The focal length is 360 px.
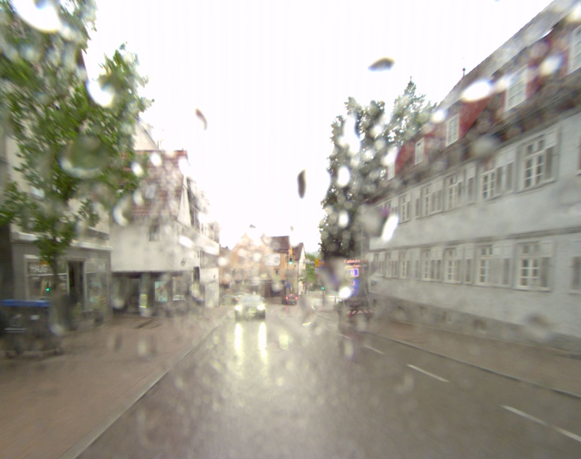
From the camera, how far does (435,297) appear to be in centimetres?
1642

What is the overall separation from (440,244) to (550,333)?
631 centimetres

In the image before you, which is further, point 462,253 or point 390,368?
point 462,253

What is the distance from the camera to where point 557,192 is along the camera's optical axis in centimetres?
1074

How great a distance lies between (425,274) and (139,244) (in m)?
14.9

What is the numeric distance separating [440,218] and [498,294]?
15.5 ft

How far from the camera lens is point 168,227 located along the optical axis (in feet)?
65.5

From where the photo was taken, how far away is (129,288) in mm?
22453

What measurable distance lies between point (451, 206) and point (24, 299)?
619 inches

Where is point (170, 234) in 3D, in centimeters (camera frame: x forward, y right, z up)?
(1997, -679, -25)

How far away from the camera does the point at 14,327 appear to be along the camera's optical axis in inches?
264

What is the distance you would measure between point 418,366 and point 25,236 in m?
16.9

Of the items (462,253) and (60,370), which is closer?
(60,370)

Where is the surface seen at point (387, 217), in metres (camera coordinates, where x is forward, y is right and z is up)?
(22.33, 5.44, 0.56)

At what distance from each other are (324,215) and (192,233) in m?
12.1

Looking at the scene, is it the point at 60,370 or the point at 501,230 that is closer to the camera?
the point at 60,370

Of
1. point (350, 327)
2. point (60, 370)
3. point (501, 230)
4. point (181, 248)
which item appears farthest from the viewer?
point (181, 248)

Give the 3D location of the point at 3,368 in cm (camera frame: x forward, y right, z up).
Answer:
(660, -609, -287)

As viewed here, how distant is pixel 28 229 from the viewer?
8044 mm

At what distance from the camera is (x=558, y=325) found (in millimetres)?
10197

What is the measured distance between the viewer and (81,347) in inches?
364

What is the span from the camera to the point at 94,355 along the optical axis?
27.4 feet

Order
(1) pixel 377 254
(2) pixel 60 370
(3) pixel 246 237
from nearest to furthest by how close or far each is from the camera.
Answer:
1. (2) pixel 60 370
2. (1) pixel 377 254
3. (3) pixel 246 237
